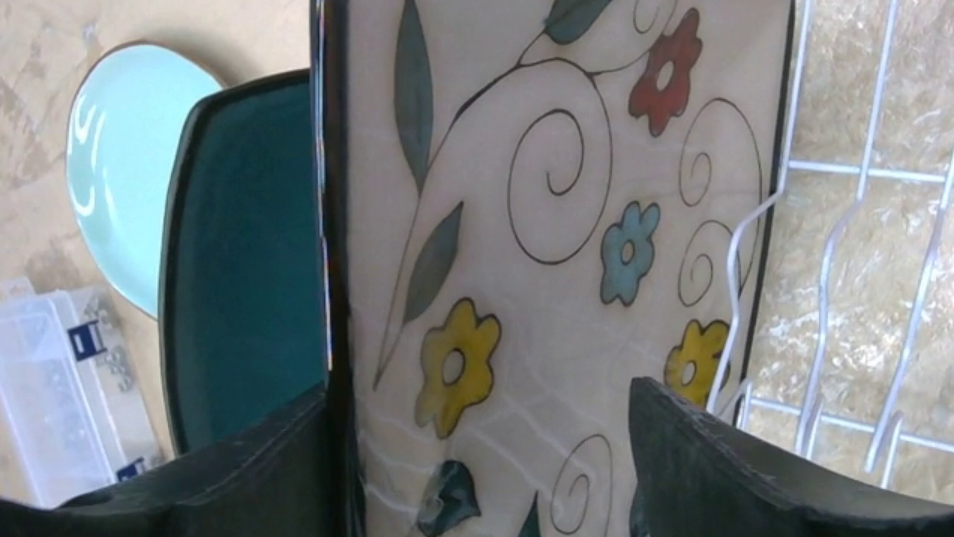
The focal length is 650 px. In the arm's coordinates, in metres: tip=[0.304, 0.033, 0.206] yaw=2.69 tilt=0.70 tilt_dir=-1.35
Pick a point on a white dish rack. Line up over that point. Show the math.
White dish rack: pixel (903, 173)
Going straight down, the gripper lands at: (492, 386)
Offset right in the image ≈ 0.091 m
Offset up in the image ≈ 0.032 m
Image right, in the arm's axes = (cos(yaw), sin(yaw)) = (cos(2.69), sin(2.69)) = (-0.900, 0.436)
Image up, in the arm's axes = (-sin(yaw), cos(yaw)) = (-0.436, -0.900)
Move = offset right × image right + offset up × image up = 0.091 × (-0.900, 0.436) + 0.032 × (-0.436, -0.900) = (-0.096, 0.011) m
New position = tip + move = (0.304, 0.033) + (-0.096, 0.011) = (0.208, 0.044) m
Distance to move = √((-0.096)² + 0.011²) = 0.097 m
Lined up already (within 0.02 m)? 0.097 ≥ 0.02, so no
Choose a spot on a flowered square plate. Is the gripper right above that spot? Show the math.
Flowered square plate: pixel (558, 203)
Going straight down, the gripper lands at: (492, 386)
Offset right in the image ≈ 0.007 m
Offset up in the image ≈ 0.039 m
Image right, in the arm's axes = (cos(yaw), sin(yaw)) = (cos(2.69), sin(2.69)) = (-0.900, 0.436)
Image up, in the arm's axes = (-sin(yaw), cos(yaw)) = (-0.436, -0.900)
Move = offset right × image right + offset up × image up = 0.007 × (-0.900, 0.436) + 0.039 × (-0.436, -0.900) = (-0.023, -0.032) m
New position = tip + move = (0.304, 0.033) + (-0.023, -0.032) = (0.281, 0.001) m
Distance to move = √((-0.023)² + (-0.032)²) = 0.039 m
Lined up (within 0.02 m)? 0.039 ≥ 0.02, so no
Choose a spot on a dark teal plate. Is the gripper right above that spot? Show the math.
Dark teal plate: pixel (245, 264)
Going straight down, the gripper lands at: (492, 386)
Offset right in the image ≈ -0.096 m
Offset up in the image ≈ 0.012 m
Image right, in the arm's axes = (cos(yaw), sin(yaw)) = (cos(2.69), sin(2.69)) = (-0.900, 0.436)
Image up, in the arm's axes = (-sin(yaw), cos(yaw)) = (-0.436, -0.900)
Move = offset right × image right + offset up × image up = -0.096 × (-0.900, 0.436) + 0.012 × (-0.436, -0.900) = (0.081, -0.053) m
New position = tip + move = (0.304, 0.033) + (0.081, -0.053) = (0.385, -0.020) m
Distance to move = √(0.081² + (-0.053)²) = 0.097 m
Lined up (within 0.02 m)? 0.097 ≥ 0.02, so no
